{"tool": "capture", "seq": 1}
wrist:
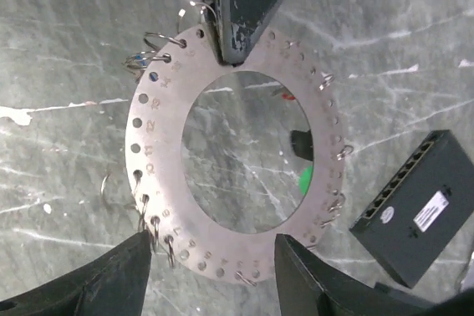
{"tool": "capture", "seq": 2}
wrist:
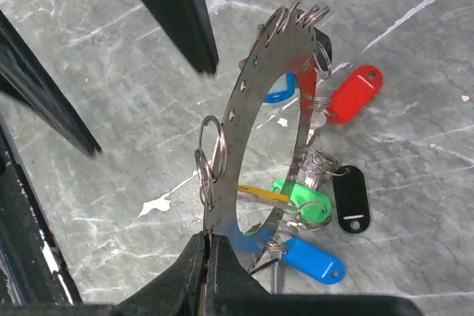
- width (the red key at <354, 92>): 1 inch
